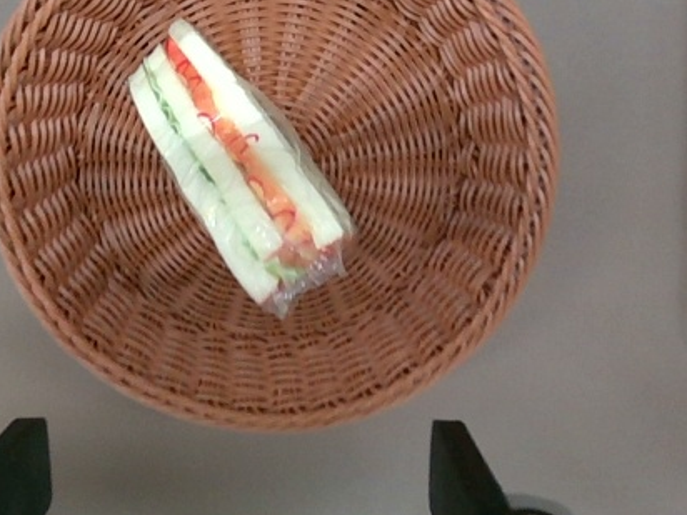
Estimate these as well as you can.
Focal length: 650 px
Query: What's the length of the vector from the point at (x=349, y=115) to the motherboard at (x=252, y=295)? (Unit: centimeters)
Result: Motherboard not visible.
Query: i need the depth for the point at (x=567, y=315)
(Unit: centimeters)
Result: 43.0 centimetres.
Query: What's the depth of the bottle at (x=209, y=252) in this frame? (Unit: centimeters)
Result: Not in frame.
Query: the sandwich at (x=237, y=167) further than 40 centimetres from cam
Result: No.
Query: Estimate the camera's range to the point at (x=67, y=379). (Unit: centimeters)
Result: 41.3 centimetres.
